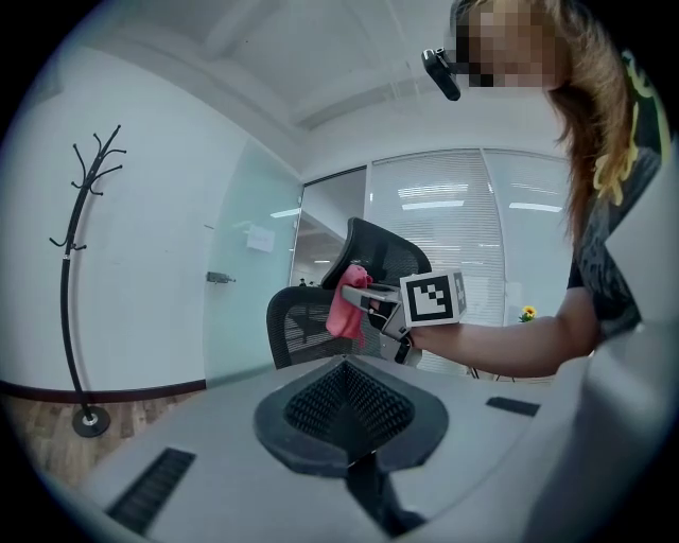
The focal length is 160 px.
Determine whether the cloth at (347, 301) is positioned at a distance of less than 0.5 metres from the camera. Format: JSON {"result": true}
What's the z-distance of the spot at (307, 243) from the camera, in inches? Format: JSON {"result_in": 72.4}
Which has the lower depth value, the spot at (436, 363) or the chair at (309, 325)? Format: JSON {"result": "chair at (309, 325)"}
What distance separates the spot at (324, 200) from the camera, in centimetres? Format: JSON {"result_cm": 175.4}
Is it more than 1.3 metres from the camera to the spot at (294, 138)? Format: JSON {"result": true}
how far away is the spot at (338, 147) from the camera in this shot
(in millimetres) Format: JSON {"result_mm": 1708}
